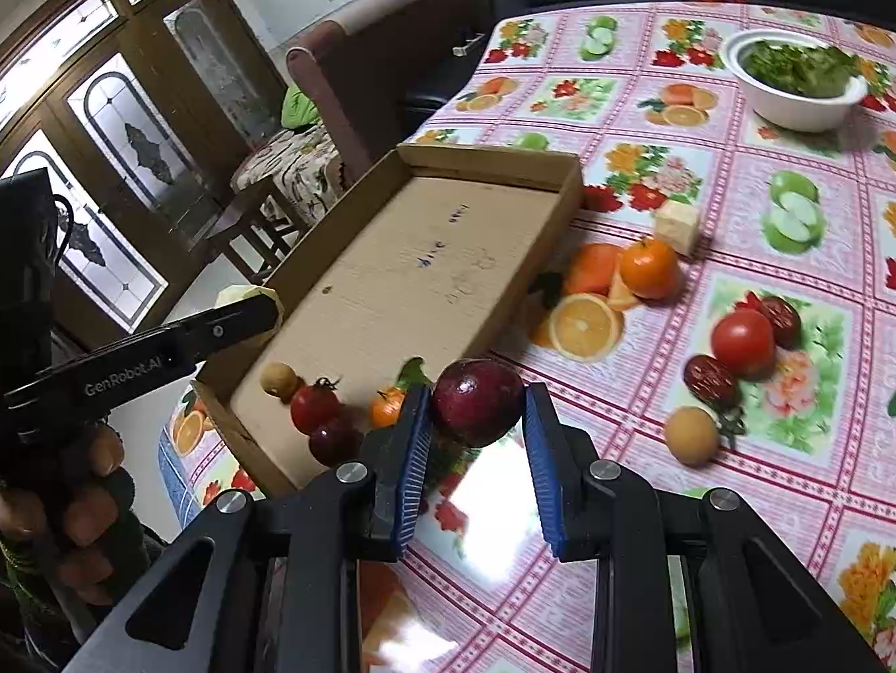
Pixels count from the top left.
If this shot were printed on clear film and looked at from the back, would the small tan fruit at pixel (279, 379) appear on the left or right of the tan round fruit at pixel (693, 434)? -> right
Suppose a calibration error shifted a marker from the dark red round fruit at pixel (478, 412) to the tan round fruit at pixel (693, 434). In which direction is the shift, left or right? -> right
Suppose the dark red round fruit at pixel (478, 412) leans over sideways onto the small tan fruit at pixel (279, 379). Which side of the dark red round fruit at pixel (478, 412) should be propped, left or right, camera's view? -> left
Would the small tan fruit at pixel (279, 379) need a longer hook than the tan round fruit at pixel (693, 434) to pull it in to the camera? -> yes
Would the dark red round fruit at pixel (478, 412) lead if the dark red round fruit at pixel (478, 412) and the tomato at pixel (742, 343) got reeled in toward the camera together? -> yes
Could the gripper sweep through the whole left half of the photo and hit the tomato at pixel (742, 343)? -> no
